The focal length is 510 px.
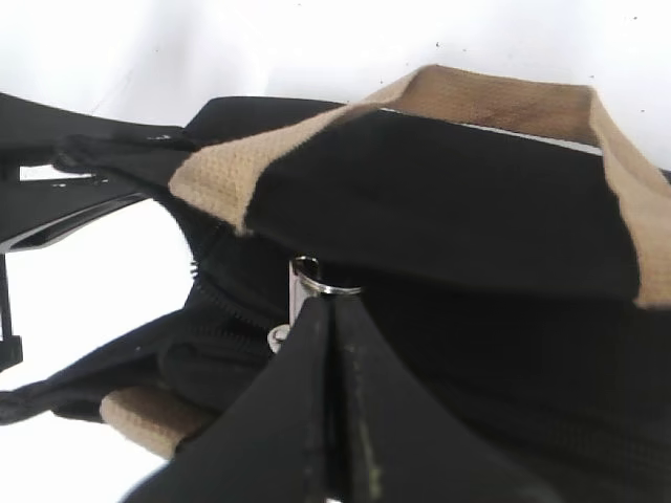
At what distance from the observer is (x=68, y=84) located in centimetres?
36.4

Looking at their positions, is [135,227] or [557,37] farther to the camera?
[135,227]

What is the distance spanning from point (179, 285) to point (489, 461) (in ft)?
1.012

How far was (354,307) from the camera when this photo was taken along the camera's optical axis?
0.111 metres

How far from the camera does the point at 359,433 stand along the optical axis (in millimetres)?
69

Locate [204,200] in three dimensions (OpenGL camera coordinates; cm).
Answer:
(-3.7, 0.9, -14.1)

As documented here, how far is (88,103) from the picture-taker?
0.361 m

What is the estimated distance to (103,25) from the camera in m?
0.354

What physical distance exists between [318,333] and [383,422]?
0.029 metres

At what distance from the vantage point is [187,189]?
0.143 m

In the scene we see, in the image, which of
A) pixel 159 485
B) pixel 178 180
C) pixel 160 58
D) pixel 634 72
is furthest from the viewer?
pixel 160 58

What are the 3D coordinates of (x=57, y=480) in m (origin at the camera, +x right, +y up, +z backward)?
(-0.210, -0.185, -0.387)

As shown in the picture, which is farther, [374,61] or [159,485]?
[374,61]

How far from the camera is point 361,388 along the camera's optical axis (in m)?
0.081

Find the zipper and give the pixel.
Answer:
[306, 281]

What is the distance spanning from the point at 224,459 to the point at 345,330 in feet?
0.134

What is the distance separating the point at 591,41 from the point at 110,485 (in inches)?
16.65

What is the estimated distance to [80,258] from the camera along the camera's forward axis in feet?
1.192
